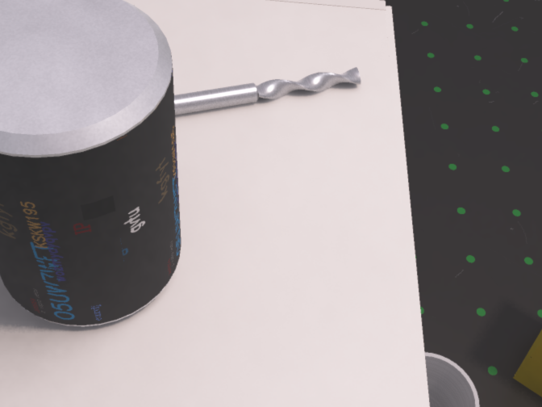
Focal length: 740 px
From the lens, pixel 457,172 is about 80.7 cm away.
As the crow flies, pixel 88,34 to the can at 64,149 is 4.5 cm.
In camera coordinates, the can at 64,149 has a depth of 20.8 cm.
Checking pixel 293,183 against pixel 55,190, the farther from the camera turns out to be pixel 293,183.
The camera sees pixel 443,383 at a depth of 58.0 cm.
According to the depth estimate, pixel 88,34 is 23.2 cm from the camera.
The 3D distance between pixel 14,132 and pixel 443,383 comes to 45.6 cm.
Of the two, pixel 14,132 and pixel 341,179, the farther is pixel 341,179.
